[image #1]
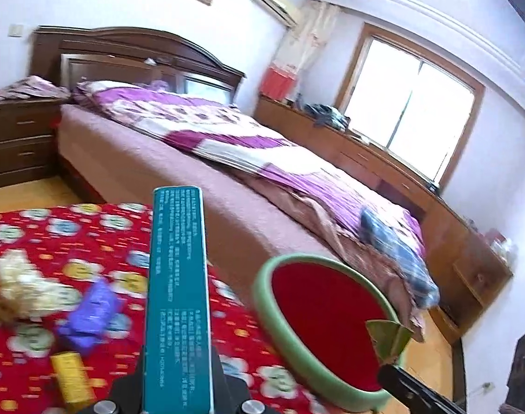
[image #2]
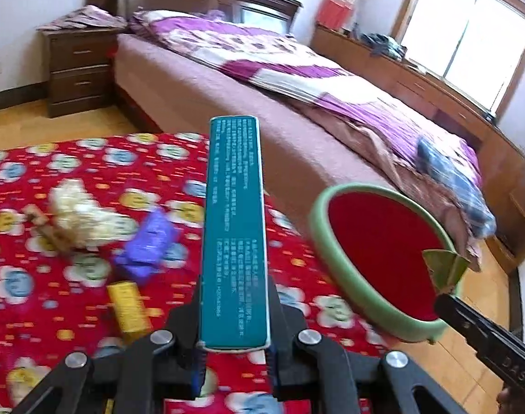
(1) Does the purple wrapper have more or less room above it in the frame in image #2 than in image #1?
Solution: Less.
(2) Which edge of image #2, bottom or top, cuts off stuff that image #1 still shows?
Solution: Top.
